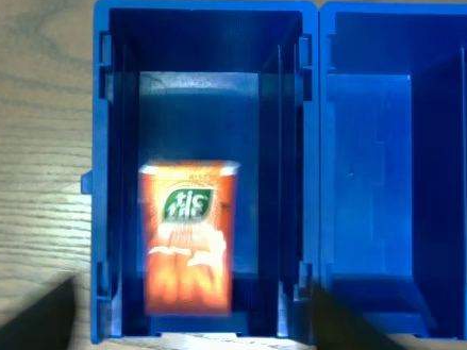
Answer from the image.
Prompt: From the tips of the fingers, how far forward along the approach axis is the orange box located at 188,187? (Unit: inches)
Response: 3.4

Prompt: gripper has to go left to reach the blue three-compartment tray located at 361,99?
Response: Nope.

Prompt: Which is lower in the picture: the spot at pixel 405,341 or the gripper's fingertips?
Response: The spot at pixel 405,341.

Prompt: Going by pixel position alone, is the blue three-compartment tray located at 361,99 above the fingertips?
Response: Yep.

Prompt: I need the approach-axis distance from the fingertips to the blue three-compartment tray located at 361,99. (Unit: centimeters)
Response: 16.0

